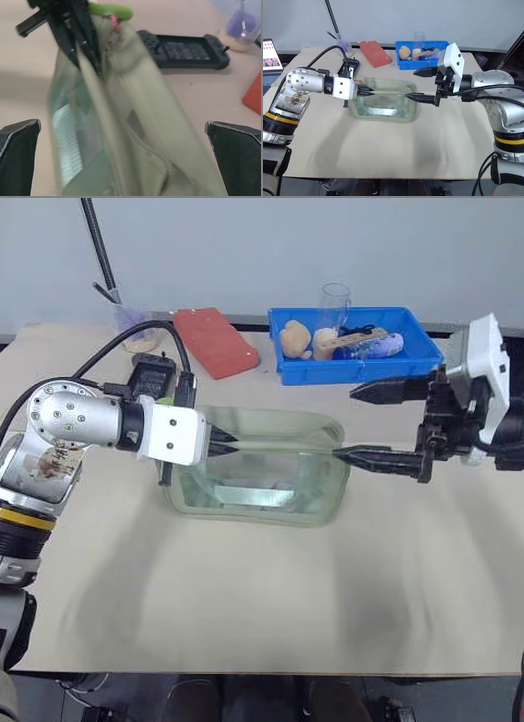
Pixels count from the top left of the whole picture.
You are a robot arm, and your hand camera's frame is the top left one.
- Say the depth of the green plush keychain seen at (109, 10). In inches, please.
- Depth: 10.1 in.
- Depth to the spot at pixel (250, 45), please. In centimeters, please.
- 68.3 cm, roughly.
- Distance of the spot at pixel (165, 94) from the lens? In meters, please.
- Somewhere near 0.214 m.
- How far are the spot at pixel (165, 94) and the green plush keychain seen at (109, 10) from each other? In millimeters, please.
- Around 107 mm.
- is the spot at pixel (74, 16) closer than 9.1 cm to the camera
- no
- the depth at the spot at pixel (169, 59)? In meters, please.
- 0.508 m or so.
